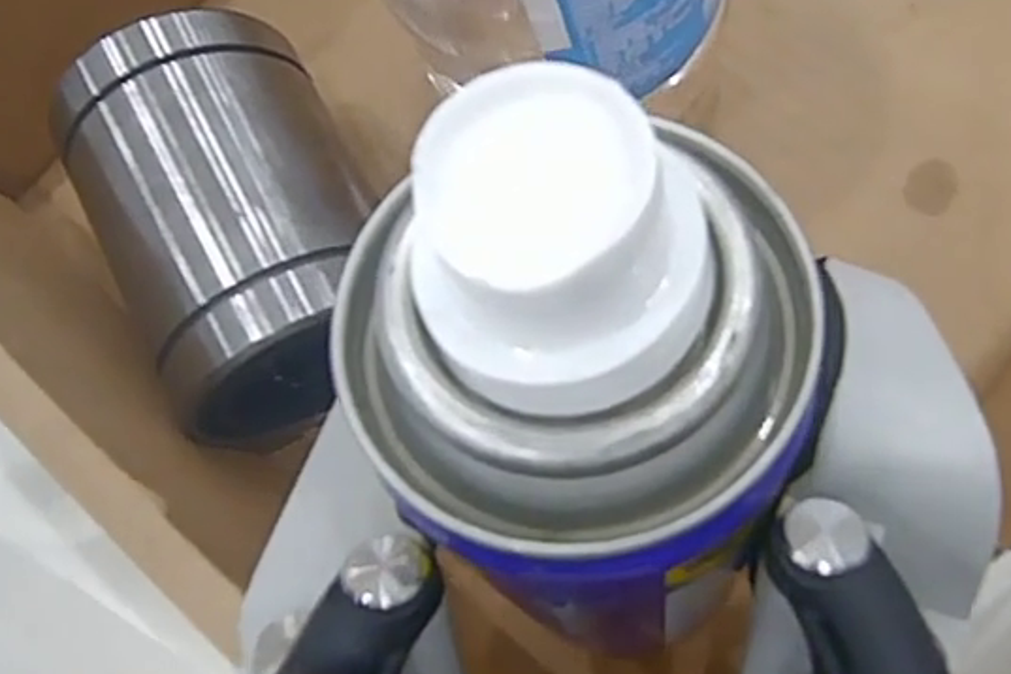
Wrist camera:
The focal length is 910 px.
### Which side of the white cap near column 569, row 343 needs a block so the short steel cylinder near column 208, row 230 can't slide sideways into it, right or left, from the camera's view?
Left

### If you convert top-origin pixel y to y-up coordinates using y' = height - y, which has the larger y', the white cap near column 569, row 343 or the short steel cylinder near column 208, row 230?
The short steel cylinder

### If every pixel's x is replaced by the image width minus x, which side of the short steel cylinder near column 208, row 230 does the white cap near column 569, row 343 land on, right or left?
Left

